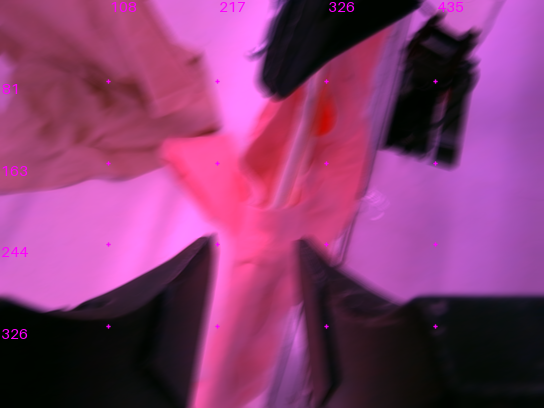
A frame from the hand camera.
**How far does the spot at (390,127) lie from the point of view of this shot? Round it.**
Approximately 53 centimetres

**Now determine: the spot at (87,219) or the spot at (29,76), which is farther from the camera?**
The spot at (29,76)

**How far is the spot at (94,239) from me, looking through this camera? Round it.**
Approximately 50 centimetres

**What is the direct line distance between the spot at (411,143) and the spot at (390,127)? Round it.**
Approximately 4 centimetres

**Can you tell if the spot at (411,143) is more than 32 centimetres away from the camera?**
Yes

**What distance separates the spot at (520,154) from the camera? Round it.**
Approximately 51 centimetres

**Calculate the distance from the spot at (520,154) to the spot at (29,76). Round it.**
Approximately 84 centimetres

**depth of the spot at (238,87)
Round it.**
Approximately 58 centimetres

